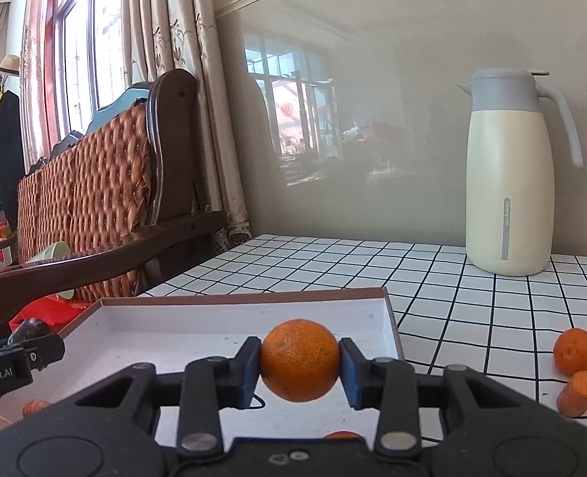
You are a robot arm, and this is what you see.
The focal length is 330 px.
1. Say the depth of point (x=212, y=162). Answer in inches. Leave out the unit.
28.8
2. Could you check which is nearer to the camera, point (x=210, y=66) or point (x=414, y=198)?
point (x=414, y=198)
3. Depth of point (x=287, y=127) from the viewer? Answer in inches. Leave out the unit.
26.3
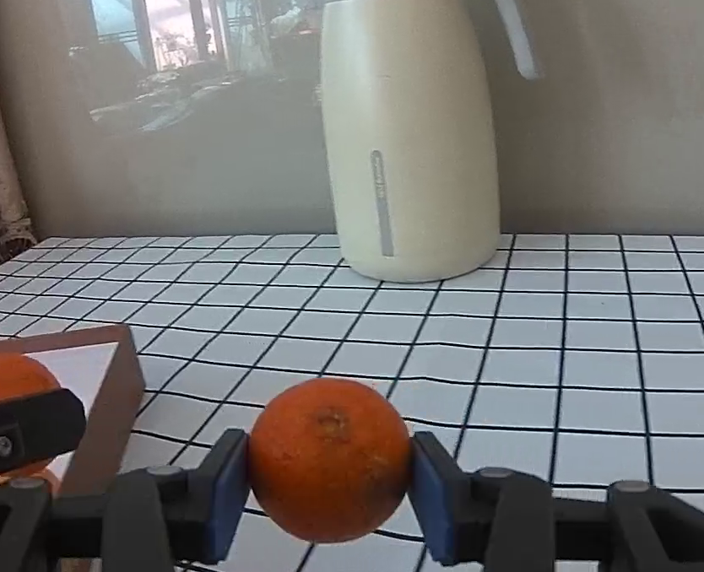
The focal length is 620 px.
4. Say the depth of point (x=317, y=491). Answer in inches. Leave out the unit.
4.8
5. Depth of point (x=677, y=249) from the viewer? Answer in inches. Leave out the unit.
18.4
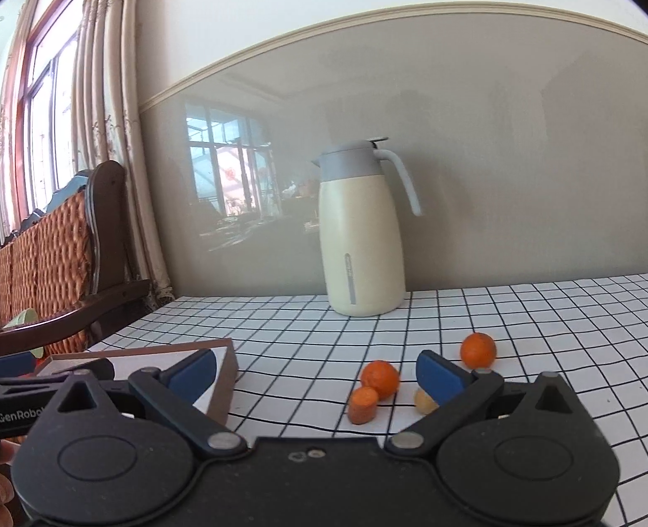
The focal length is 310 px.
6. Say the depth of point (x=58, y=277). Answer in inches. Leave out the unit.
25.9
7. Depth of point (x=347, y=356) from the viewer? Answer in inches. Leave out the unit.
14.7
